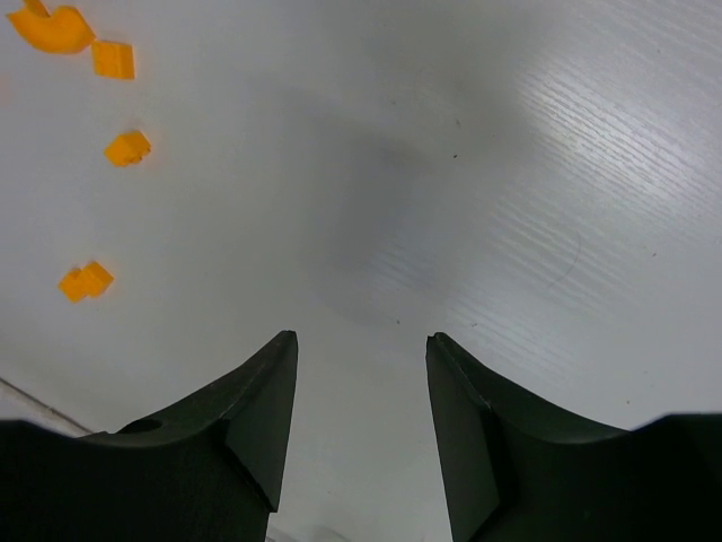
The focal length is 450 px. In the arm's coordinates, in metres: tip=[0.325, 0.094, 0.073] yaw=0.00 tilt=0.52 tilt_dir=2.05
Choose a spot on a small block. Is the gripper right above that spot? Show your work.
Small block: pixel (96, 279)
Spot straight below the gripper: (407, 252)
Error right in the image ≈ -0.199 m
Error up in the image ≈ -0.032 m
Image right, in the arm's axes = (cos(yaw), sin(yaw)) = (cos(0.00), sin(0.00)) = (1.000, 0.000)
Image up, in the arm's axes = (-sin(yaw), cos(yaw)) = (0.000, 1.000)
Move = error right × image right + error up × image up = -0.199 × (1.000, 0.000) + (-0.032) × (0.000, 1.000) = (-0.199, -0.032) m
Target = tip + move = (0.325, 0.094) + (-0.199, -0.032) = (0.126, 0.062) m
Length of the move = √((-0.199)² + (-0.032)²) = 0.202 m
Lined up (within 0.02 m)? 0.202 ≥ 0.02, so no
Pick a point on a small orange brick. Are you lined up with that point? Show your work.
Small orange brick: pixel (111, 57)
Spot straight below the gripper: (407, 252)
Error right in the image ≈ -0.149 m
Error up in the image ≈ 0.095 m
Image right, in the arm's axes = (cos(yaw), sin(yaw)) = (cos(0.00), sin(0.00)) = (1.000, 0.000)
Image up, in the arm's axes = (-sin(yaw), cos(yaw)) = (0.000, 1.000)
Move = error right × image right + error up × image up = -0.149 × (1.000, 0.000) + 0.095 × (0.000, 1.000) = (-0.149, 0.095) m
Target = tip + move = (0.325, 0.094) + (-0.149, 0.095) = (0.176, 0.189) m
Length of the move = √((-0.149)² + 0.095²) = 0.177 m
Lined up (within 0.02 m)? 0.177 ≥ 0.02, so no
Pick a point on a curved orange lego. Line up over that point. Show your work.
Curved orange lego: pixel (63, 33)
Spot straight below the gripper: (407, 252)
Error right in the image ≈ -0.176 m
Error up in the image ≈ 0.106 m
Image right, in the arm's axes = (cos(yaw), sin(yaw)) = (cos(0.00), sin(0.00)) = (1.000, 0.000)
Image up, in the arm's axes = (-sin(yaw), cos(yaw)) = (0.000, 1.000)
Move = error right × image right + error up × image up = -0.176 × (1.000, 0.000) + 0.106 × (0.000, 1.000) = (-0.176, 0.106) m
Target = tip + move = (0.325, 0.094) + (-0.176, 0.106) = (0.149, 0.200) m
Length of the move = √((-0.176)² + 0.106²) = 0.205 m
Lined up to begin with (within 0.02 m)? 0.205 ≥ 0.02, so no
